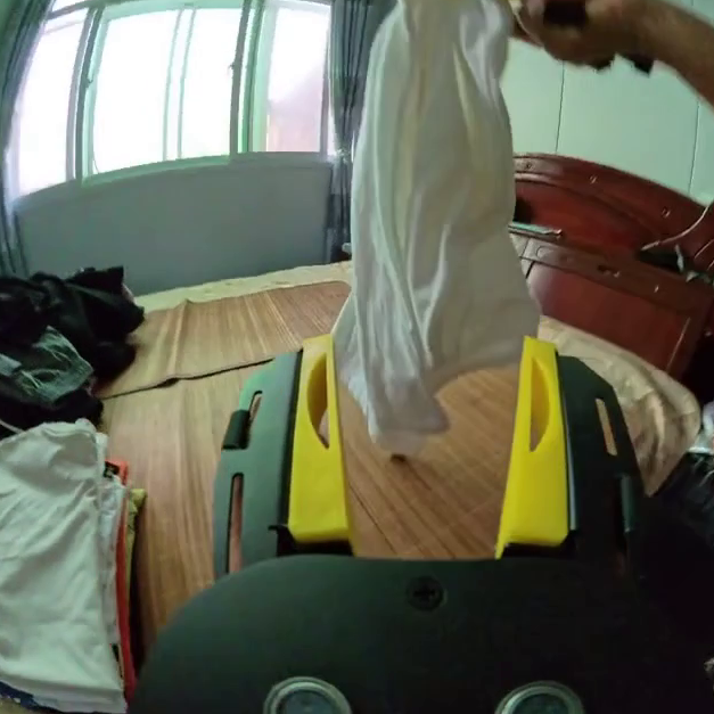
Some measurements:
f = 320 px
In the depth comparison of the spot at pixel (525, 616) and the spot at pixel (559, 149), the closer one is the spot at pixel (525, 616).
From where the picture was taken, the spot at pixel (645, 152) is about 73.9 centimeters away.
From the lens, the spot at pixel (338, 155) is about 245.7 centimeters away.
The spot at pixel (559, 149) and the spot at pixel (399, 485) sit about 157.0 centimeters from each other.
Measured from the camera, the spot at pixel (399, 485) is 58.3 centimeters away.
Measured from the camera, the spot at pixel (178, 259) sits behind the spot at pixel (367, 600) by 222.2 centimeters.
